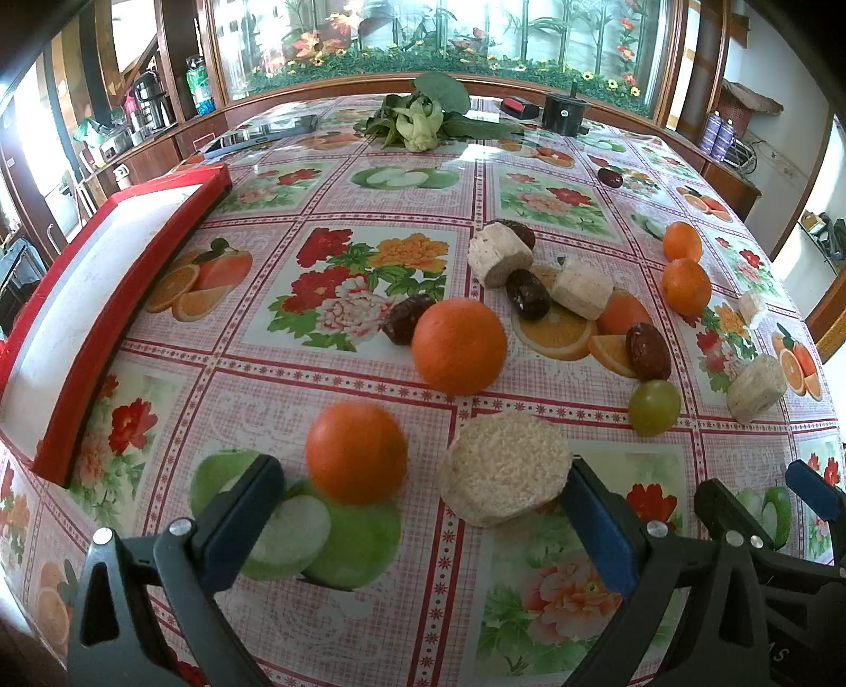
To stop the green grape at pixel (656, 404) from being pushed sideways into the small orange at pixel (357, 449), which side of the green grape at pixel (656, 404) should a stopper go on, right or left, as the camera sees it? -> Left.
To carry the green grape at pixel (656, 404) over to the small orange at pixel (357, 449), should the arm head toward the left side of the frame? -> Yes.
